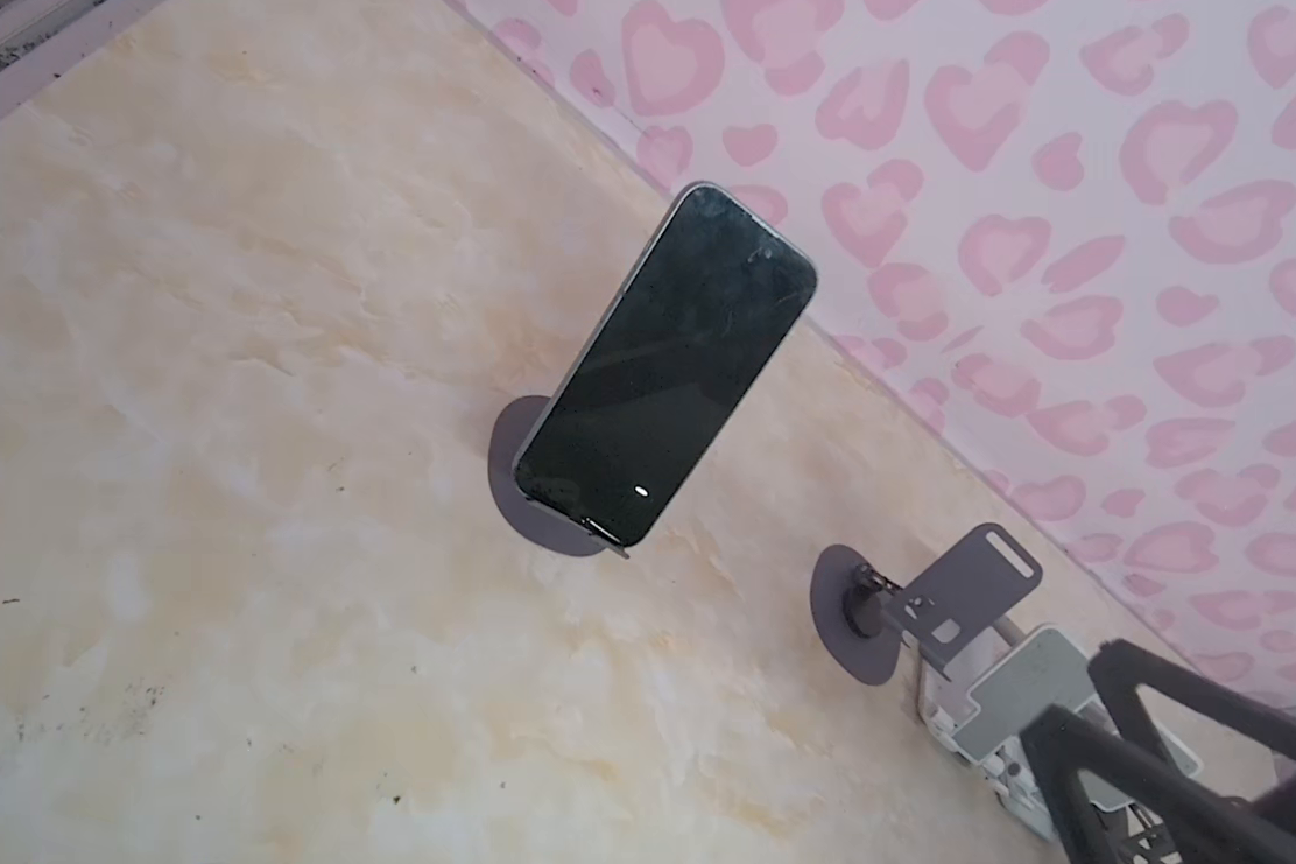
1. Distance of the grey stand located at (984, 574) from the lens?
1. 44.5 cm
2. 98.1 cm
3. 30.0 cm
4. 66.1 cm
1
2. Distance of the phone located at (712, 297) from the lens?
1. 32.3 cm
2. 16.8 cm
1
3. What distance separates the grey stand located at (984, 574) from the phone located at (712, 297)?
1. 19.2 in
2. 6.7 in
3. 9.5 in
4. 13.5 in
3
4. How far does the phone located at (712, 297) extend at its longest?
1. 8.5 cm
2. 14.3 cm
2
